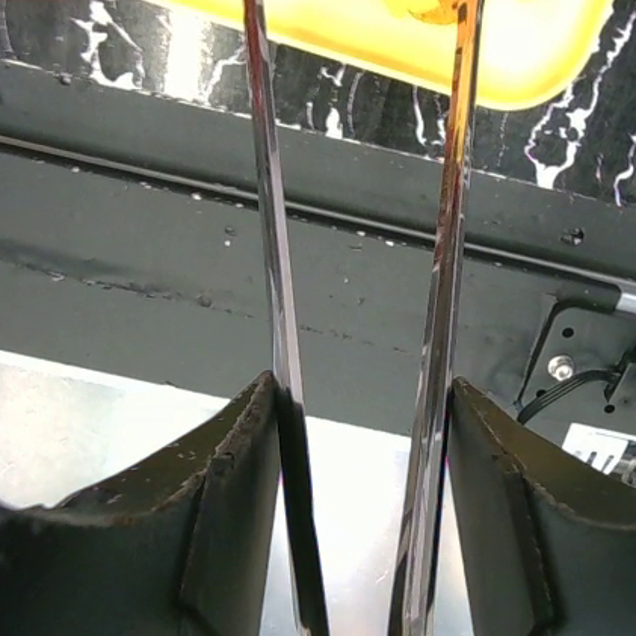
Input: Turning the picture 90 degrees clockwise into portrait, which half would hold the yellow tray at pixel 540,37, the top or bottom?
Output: bottom
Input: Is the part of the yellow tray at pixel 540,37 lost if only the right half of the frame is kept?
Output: no
